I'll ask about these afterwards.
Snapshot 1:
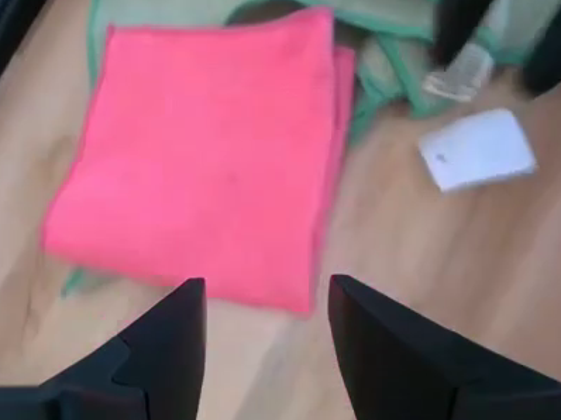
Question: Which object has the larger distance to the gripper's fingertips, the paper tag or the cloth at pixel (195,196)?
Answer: the paper tag

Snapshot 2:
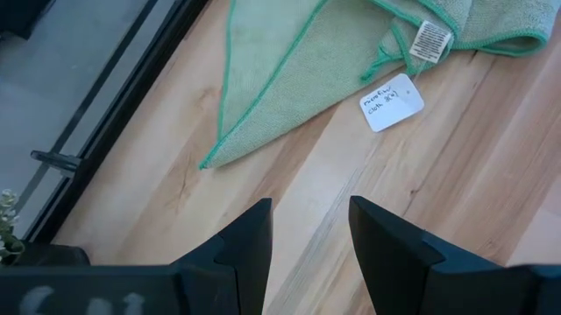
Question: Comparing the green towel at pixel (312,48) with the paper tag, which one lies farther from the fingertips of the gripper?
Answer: the green towel

